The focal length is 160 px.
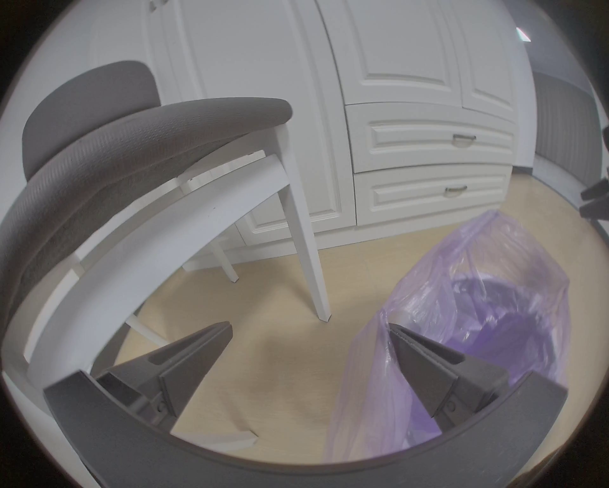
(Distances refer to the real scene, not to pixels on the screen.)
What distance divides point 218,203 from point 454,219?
0.810 metres

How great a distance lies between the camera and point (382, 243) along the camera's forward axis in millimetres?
570

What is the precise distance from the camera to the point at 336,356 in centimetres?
31.8

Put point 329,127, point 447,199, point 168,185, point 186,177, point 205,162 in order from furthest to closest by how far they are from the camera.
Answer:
point 447,199, point 168,185, point 329,127, point 186,177, point 205,162

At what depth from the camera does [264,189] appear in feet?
0.514

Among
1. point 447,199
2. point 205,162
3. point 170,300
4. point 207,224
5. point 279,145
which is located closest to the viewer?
point 207,224

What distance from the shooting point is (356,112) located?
33.3 centimetres

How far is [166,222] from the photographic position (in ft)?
0.269

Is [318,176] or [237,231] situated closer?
[318,176]

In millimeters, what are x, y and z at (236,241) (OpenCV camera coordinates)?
(-250, -10, 581)

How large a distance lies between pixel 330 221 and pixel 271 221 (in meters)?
0.193

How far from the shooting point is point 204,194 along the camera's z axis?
0.105 meters

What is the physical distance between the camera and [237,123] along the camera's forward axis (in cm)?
9.2

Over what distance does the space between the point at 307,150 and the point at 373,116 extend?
0.199 meters

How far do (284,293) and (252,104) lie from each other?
1.555ft

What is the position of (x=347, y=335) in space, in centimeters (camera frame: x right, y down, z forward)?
(10.2, 21.5, 35.4)

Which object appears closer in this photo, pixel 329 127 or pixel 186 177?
pixel 186 177

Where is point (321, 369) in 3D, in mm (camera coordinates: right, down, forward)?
(37, 271, 302)

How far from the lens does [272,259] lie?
0.639m

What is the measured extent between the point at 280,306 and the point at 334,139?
19.00 inches

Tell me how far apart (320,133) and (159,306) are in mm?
889

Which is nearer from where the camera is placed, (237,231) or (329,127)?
(329,127)

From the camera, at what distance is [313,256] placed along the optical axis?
10.59 inches
